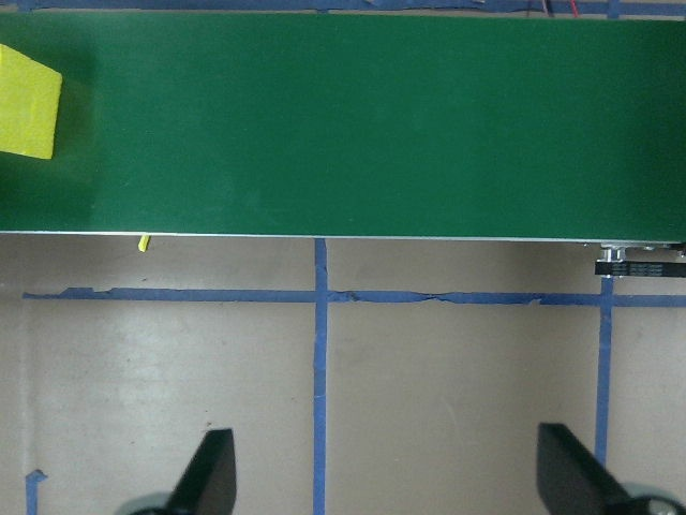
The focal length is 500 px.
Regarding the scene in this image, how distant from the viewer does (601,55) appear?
333 mm

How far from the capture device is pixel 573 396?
1.378ft

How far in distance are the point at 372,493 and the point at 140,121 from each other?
1.141 feet

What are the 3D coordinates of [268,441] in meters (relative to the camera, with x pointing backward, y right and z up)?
(-0.424, -0.067, -0.158)

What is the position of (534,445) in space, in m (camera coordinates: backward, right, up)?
(-0.423, 0.159, -0.161)

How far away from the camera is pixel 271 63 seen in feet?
1.10

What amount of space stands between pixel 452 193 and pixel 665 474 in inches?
12.52

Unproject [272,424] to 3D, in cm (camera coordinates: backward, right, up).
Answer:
(-42.3, -6.4, -14.3)

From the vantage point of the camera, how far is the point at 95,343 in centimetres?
42.0

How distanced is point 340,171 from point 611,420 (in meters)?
0.31

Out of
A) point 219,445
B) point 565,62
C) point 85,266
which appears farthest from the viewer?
point 85,266

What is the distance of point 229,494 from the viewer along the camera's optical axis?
0.14 meters

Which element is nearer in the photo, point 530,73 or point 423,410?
point 530,73

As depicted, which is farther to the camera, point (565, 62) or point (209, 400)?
point (209, 400)

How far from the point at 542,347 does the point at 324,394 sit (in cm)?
18.9

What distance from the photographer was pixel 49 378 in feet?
1.38

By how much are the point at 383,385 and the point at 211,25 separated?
1.000 ft

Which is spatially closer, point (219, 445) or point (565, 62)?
point (219, 445)

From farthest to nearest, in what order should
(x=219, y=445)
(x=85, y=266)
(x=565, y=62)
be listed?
1. (x=85, y=266)
2. (x=565, y=62)
3. (x=219, y=445)

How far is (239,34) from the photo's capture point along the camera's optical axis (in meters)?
0.34

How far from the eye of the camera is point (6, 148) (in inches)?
11.87

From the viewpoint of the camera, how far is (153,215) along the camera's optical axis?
339 millimetres

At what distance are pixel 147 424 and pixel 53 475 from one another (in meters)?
0.10
